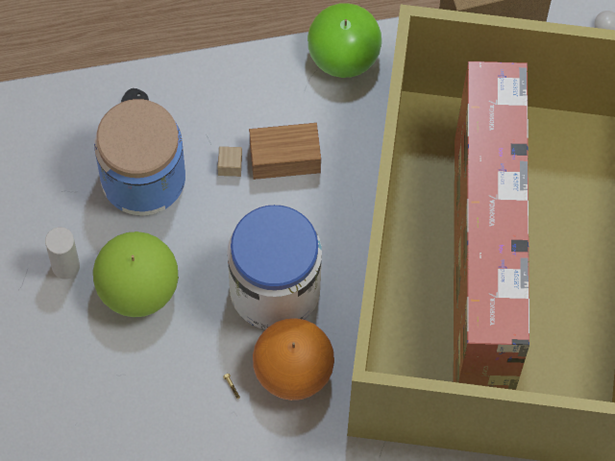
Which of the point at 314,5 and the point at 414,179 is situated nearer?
the point at 414,179

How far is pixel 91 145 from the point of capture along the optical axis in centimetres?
229.6

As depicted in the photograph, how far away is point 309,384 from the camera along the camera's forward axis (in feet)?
7.046

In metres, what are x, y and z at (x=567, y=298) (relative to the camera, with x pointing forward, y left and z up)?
(2.236, -0.255, -0.067)

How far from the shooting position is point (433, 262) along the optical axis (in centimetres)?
224.9

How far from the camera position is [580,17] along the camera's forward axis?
235.5 cm

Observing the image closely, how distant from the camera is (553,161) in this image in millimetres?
2291

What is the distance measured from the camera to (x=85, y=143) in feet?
7.536

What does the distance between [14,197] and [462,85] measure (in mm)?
463

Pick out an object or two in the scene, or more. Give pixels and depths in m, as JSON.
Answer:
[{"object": "jar", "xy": [274, 266], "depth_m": 2.118}]

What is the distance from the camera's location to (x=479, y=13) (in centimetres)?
216.5

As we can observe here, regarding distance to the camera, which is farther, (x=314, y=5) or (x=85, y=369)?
(x=314, y=5)

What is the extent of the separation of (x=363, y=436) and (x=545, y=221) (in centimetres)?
28.9

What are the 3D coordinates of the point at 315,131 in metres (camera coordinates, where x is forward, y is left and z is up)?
(2.264, -0.008, 0.099)

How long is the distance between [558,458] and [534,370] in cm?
9.5

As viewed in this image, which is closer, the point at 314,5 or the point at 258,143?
the point at 258,143

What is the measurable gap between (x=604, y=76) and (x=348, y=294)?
33.0cm

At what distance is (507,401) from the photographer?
6.644ft
